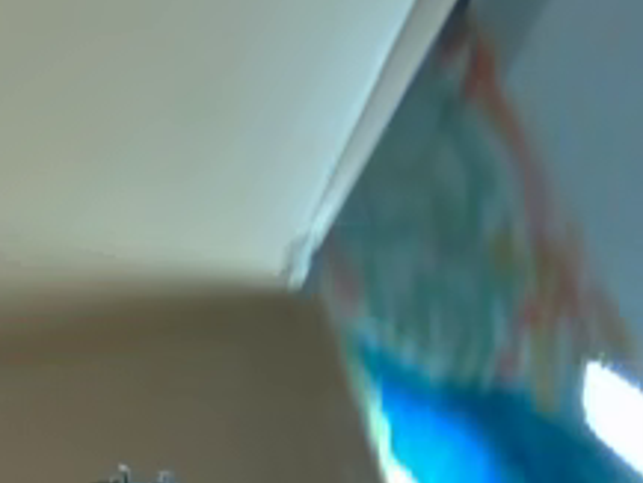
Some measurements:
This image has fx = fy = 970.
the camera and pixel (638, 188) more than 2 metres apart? Yes
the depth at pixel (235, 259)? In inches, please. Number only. 43.4
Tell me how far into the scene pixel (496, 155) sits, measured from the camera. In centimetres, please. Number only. 293.8
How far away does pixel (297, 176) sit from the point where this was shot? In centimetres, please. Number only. 93.8
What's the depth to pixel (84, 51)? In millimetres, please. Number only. 629
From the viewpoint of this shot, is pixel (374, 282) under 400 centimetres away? Yes
